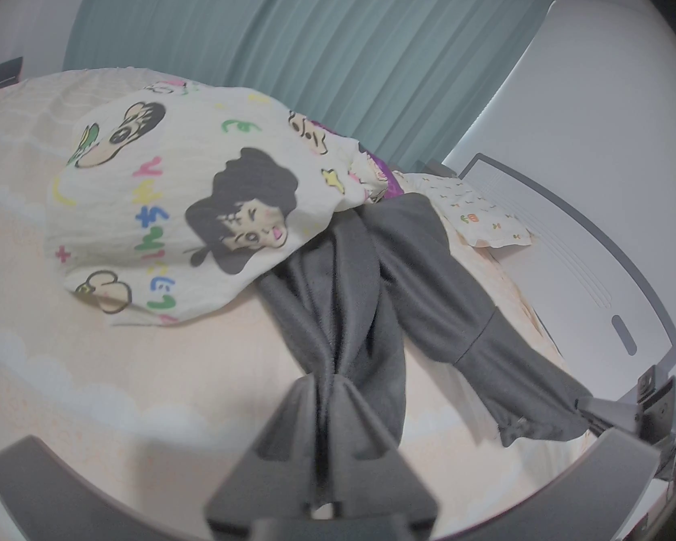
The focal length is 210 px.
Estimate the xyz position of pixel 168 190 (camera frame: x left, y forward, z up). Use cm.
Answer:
(6.1, 5.9, 2.9)

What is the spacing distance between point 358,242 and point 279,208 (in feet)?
0.23

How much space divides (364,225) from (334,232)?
1.87 inches

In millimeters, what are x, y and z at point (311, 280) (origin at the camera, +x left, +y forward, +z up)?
(15, 114, -5)

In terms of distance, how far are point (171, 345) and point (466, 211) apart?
985 millimetres

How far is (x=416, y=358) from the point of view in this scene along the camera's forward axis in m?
0.15

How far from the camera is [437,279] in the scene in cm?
14.7

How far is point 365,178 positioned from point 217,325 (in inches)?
8.11

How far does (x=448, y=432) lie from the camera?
0.11 metres

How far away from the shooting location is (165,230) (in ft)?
0.20

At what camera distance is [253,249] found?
0.09 metres

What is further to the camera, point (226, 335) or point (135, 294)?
point (226, 335)

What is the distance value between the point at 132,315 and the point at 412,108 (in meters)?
1.72

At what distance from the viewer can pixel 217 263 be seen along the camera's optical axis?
8.1 cm

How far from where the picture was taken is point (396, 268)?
0.515 ft

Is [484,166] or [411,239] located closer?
[411,239]

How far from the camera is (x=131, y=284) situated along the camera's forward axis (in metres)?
0.06

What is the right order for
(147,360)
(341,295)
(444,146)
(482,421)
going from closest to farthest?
(147,360)
(341,295)
(482,421)
(444,146)

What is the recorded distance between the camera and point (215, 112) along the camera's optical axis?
0.241ft

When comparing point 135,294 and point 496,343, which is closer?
point 135,294

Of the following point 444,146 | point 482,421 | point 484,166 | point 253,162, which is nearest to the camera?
point 253,162

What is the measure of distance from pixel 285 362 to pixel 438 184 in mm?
1200

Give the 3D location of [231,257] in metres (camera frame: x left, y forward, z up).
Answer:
(0.046, 0.085, 0.006)
